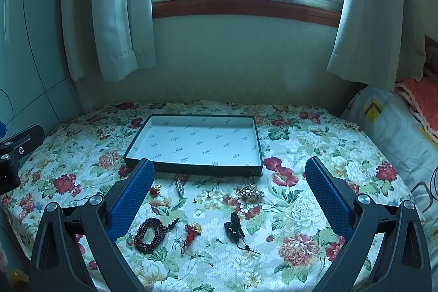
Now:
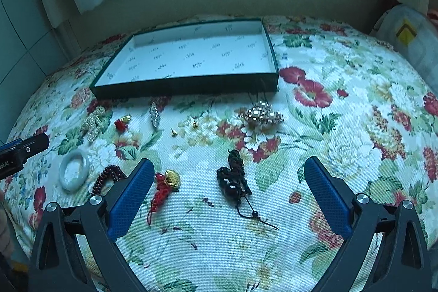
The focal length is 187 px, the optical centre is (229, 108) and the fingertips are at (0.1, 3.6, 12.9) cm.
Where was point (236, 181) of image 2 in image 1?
[235, 229]
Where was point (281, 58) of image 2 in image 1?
[265, 150]
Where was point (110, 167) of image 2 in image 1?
[150, 219]
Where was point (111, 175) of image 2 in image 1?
[151, 224]
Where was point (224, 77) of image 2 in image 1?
[227, 167]
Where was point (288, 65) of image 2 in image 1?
[270, 156]
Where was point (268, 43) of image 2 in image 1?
[256, 137]
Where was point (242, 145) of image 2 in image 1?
[238, 210]
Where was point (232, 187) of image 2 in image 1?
[234, 232]
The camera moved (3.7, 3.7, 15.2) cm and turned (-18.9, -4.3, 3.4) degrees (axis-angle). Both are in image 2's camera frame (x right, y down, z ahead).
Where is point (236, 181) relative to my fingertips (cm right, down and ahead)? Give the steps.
In image 1: (235, 229)
Lens distortion: too large to triangulate
Estimated depth ≈ 17.3 cm
Right of the camera ≈ 0.7 cm
Down from the camera ≈ 7.2 cm
From the fingertips = (right, down, depth) - fingertips = (0.7, 7.2, 17.3) - (0.1, 3.6, 12.9) = (0.6, 3.6, 4.4) cm
Would the fingertips close on that exact spot? no
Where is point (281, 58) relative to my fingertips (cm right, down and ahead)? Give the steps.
In image 1: (265, 150)
Lens distortion: too large to triangulate
Estimated depth ≈ 33.1 cm
Right of the camera ≈ 9.7 cm
Down from the camera ≈ -9.4 cm
From the fingertips = (right, down, depth) - fingertips = (9.7, -9.4, 33.1) - (0.1, 3.6, 12.9) = (9.6, -13.0, 20.2) cm
Would the fingertips close on that exact spot? no
